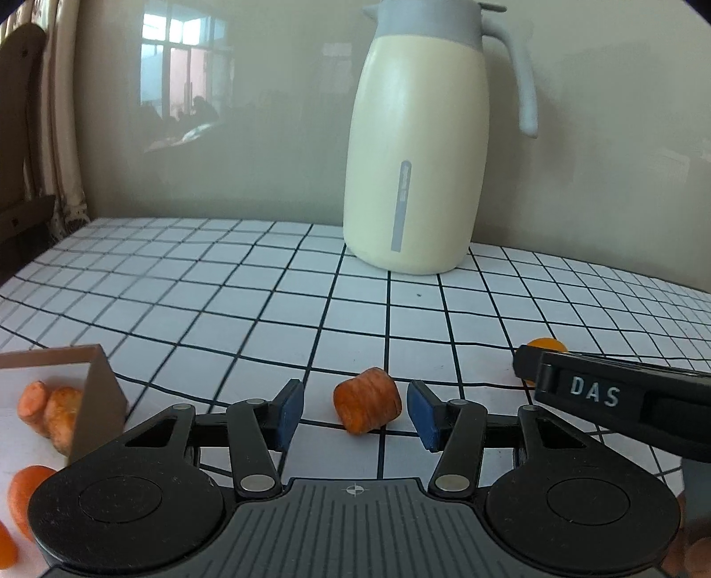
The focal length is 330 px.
Which half of the photo should I crop off to remove the part of the white box at 95,391, left or right? Left.
Suppose you stand behind the camera facing the same way. Which shoulder, left or right, is the white box at 95,391 farther from? Right.
